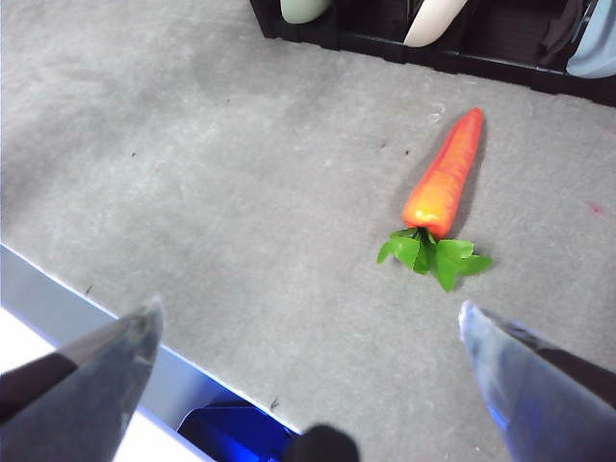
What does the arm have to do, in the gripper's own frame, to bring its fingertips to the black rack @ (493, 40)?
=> Right 7.0 inches / up 3.6 inches / forward 14.0 inches.
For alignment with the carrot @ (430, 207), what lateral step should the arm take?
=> Right 3.5 inches.
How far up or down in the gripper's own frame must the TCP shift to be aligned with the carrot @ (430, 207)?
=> Down 1.3 inches.
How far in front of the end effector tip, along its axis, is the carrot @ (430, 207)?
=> 8.1 inches.
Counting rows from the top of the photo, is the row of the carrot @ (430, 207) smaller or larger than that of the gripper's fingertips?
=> Smaller.
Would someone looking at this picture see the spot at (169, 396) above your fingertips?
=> No.
